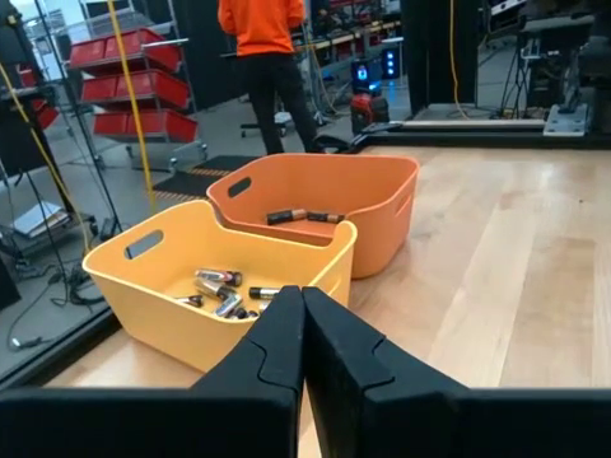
- deeper object, the point at (505, 397) vs the silver batteries near (223, 290): the silver batteries near (223, 290)
